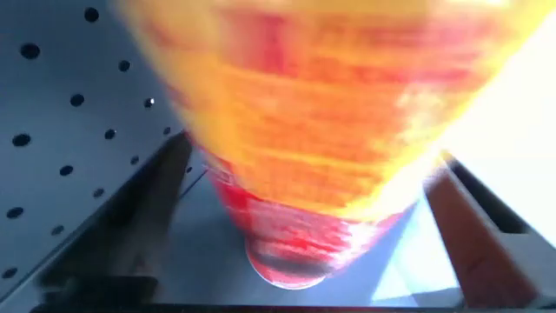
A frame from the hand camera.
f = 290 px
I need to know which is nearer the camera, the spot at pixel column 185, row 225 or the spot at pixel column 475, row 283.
It's the spot at pixel column 475, row 283.

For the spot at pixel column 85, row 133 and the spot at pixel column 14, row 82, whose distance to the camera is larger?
Farther: the spot at pixel column 85, row 133

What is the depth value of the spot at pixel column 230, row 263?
The spot at pixel column 230, row 263 sits about 19.7 cm away.

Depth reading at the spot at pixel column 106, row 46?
Roughly 11.3 cm from the viewpoint.

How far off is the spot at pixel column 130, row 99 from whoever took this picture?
13.5 cm from the camera.

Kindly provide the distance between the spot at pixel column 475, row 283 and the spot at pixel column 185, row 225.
About 17.7 cm.

